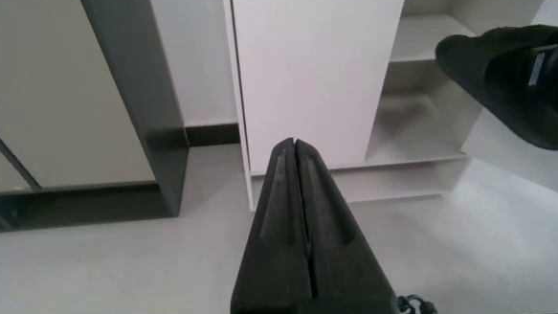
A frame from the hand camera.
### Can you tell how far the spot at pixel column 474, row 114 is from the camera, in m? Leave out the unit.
0.583

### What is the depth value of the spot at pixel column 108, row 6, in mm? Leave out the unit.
419

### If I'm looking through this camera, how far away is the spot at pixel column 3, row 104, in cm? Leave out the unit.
44.7

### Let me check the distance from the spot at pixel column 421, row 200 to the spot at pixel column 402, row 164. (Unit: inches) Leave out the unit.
3.6

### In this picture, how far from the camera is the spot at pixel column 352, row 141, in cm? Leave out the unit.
57.6

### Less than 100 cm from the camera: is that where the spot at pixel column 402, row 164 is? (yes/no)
Yes.

